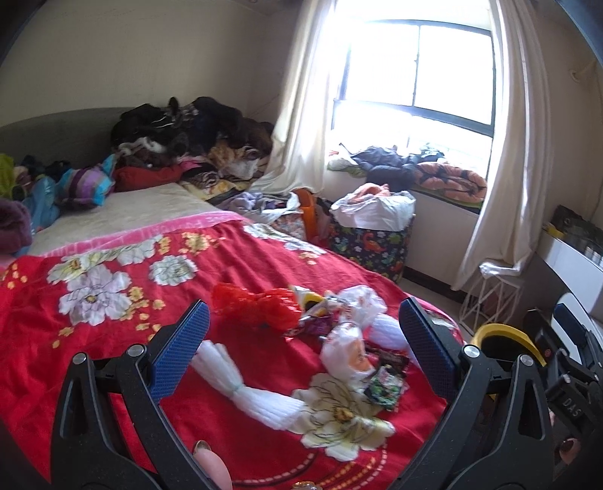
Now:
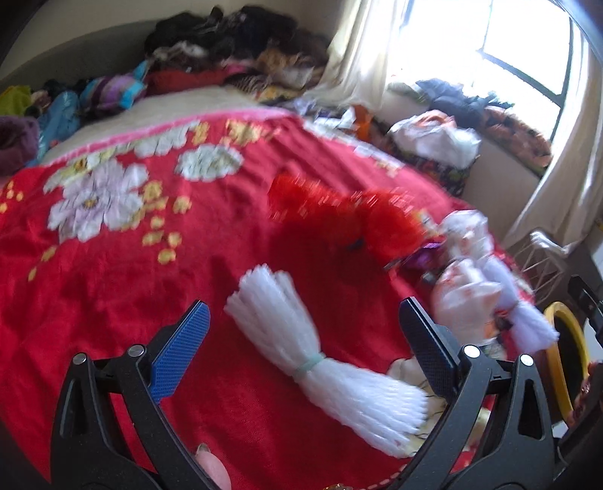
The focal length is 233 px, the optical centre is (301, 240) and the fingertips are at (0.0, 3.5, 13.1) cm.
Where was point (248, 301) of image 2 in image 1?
[202, 359]
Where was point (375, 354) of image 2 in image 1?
[281, 386]
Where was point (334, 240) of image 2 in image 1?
[251, 323]
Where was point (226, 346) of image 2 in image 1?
[192, 382]
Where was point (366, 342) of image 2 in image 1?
[274, 379]
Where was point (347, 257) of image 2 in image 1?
[262, 332]
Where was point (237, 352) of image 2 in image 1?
[197, 385]
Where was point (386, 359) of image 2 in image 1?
[288, 389]
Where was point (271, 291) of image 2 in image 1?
[211, 352]
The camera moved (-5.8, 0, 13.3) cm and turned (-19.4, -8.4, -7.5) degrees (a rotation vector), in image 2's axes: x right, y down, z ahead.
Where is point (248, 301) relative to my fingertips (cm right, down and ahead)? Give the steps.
Match in image 1: (202, 359)
Lens distortion: too large to triangulate
Depth by eye ≈ 14.1 cm
Right of the camera ≈ -3.4 cm
Down from the camera ≈ 3.9 cm
From the fingertips = (right, down, depth) - fingertips = (-3.4, 3.9, 14.1) - (0.0, 3.5, 13.1) = (-3.4, 0.4, 1.0) cm
Between the fingers? maybe
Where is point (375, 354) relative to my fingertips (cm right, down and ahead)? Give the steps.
Match in image 1: (281, 386)
Lens distortion: too large to triangulate
Depth by eye ≈ 15.1 cm
Right of the camera ≈ 5.5 cm
Down from the camera ≈ 8.5 cm
From the fingertips = (right, down, depth) - fingertips = (5.5, 8.5, 15.1) - (0.0, 3.5, 13.1) = (5.5, 5.0, 2.0) cm
Between the fingers? no
